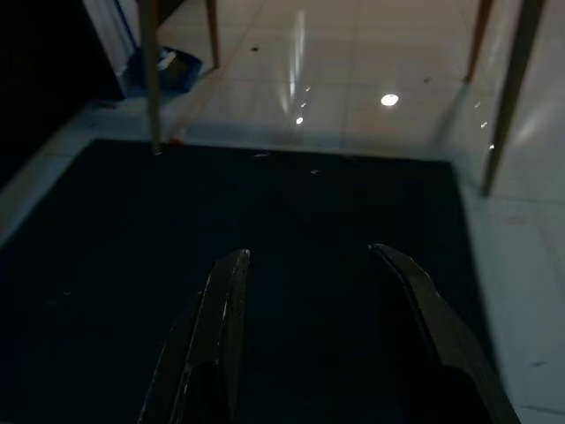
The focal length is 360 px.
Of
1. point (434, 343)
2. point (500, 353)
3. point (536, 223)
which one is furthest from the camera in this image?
point (536, 223)

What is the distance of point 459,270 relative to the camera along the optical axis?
88.8 centimetres

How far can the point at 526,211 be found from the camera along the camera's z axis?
997mm

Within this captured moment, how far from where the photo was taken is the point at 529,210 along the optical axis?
0.999 metres

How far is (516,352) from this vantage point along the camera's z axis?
765 millimetres

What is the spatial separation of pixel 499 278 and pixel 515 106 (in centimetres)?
42.2

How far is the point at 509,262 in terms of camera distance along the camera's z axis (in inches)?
35.35

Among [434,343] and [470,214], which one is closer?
[434,343]

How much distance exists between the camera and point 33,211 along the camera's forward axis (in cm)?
109.8

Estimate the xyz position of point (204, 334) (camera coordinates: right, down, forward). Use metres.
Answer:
(-0.016, 0.025, 0.071)

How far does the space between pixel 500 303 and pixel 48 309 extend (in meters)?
1.086

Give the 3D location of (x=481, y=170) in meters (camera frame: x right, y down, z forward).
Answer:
(0.610, -0.110, 1.108)

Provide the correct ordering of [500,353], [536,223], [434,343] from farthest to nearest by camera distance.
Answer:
[536,223] > [500,353] > [434,343]

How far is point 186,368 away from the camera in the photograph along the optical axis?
6.5cm

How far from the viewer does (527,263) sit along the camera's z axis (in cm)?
89.3

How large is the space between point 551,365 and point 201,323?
93.4cm

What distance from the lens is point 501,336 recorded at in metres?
0.787

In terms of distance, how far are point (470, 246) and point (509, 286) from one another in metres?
0.130

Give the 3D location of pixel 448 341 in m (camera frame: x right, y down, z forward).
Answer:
(0.031, 0.026, 0.068)

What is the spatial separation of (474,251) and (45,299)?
1099mm

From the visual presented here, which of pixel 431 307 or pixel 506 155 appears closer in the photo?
pixel 431 307

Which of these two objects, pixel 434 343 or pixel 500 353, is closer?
pixel 434 343

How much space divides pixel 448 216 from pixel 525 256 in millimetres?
203
